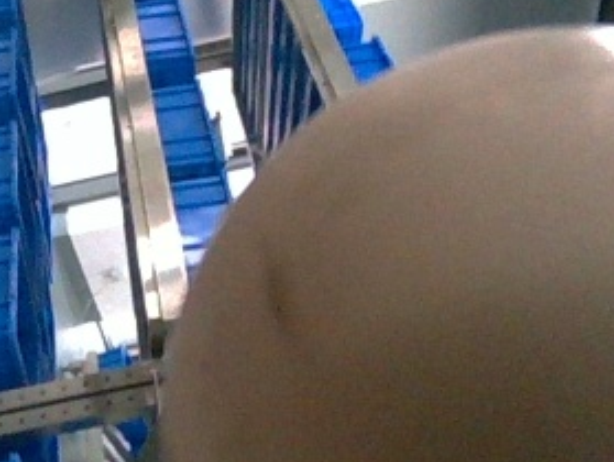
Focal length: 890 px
camera to the surface at column 480, row 278 distance pls
No need to be exact. Use a full sentence.
Answer: The distance from the camera to the surface at column 480, row 278 is 7 cm.
Less than 10 cm between the lens and the surface at column 553, row 60?
Answer: Yes
What's the depth to the surface at column 573, row 227? No need to be exact. Use a full sentence.
Answer: The camera's distance to the surface at column 573, row 227 comes out to 7 cm.
Can you tell how far the surface at column 531, row 117 is from the camera? No need to be exact. Use a full sentence.
Answer: The surface at column 531, row 117 has a depth from the camera of 7 cm.
what depth is the surface at column 388, row 370 at
No need to be exact. Use a full sentence.
Answer: From where the picture was taken, the surface at column 388, row 370 is about 7 cm away.
I want to know how far the surface at column 419, row 361 is from the camera. No need to be exact. Use a full sentence.
Answer: The range from the camera to the surface at column 419, row 361 is 7 cm.
how far is it the surface at column 553, row 60 to the surface at column 480, row 278
No need to be exact. Use a full sentence.
Answer: The 3D distance between the surface at column 553, row 60 and the surface at column 480, row 278 comes to 2 cm.
how far away is the surface at column 518, row 421 from the camera in this shot
No need to be exact. Use a full sentence.
Answer: The range from the camera to the surface at column 518, row 421 is 6 cm.
